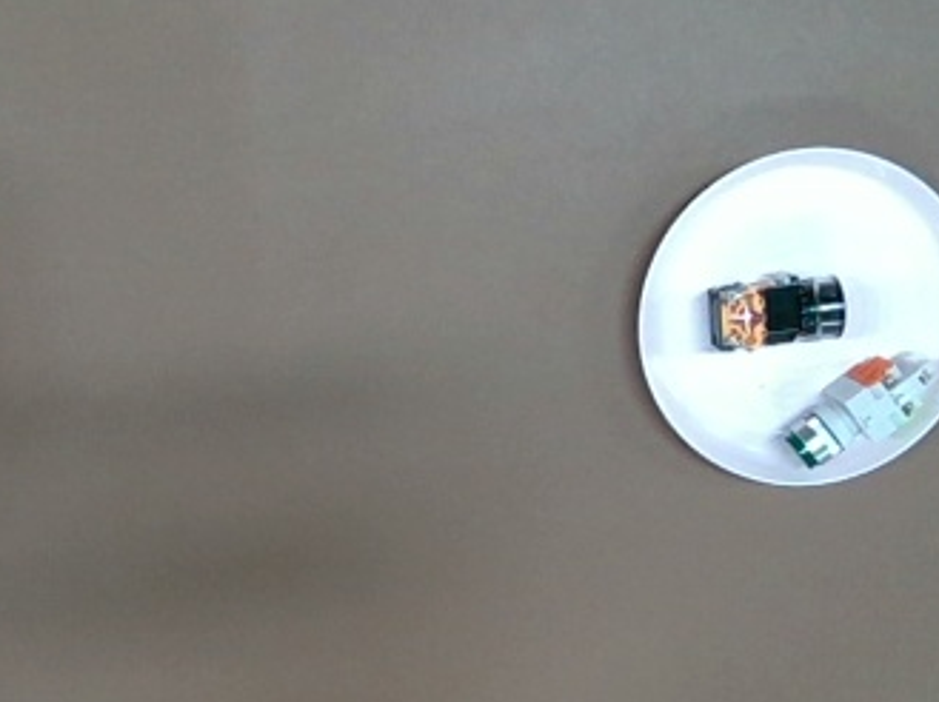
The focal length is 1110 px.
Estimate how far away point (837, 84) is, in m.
0.590
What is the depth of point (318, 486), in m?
0.651
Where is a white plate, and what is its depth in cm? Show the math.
Location: (814, 212)
Opposite edges: (810, 149), (810, 483)
Span in the image = 483 - 149 = 334 px
True span ≈ 18.3 cm
Depth = focal length * true span / span in the image = 1110 * 18.3 / 334 = 60.8 cm
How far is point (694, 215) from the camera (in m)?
0.598
